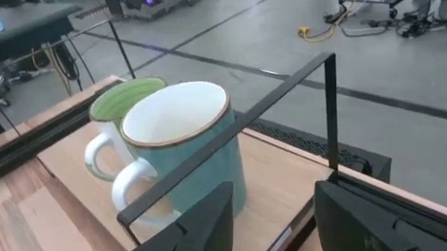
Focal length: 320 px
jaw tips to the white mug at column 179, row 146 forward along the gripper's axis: 12.4 cm.
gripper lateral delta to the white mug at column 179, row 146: 6.0 cm to the left.
